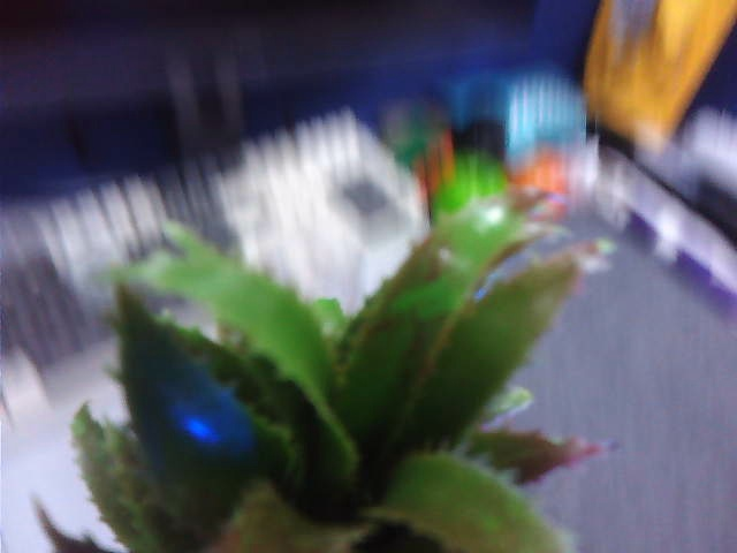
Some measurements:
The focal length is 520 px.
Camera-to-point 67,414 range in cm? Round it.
35 centimeters
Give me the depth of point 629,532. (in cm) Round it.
32 centimeters
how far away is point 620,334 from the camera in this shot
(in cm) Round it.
43 centimeters
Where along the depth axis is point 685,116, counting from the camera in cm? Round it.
68 centimeters
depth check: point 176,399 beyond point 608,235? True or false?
false
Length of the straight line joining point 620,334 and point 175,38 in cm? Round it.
40 centimeters
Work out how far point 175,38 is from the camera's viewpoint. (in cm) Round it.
36 centimeters
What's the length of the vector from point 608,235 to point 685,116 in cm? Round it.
31 centimeters
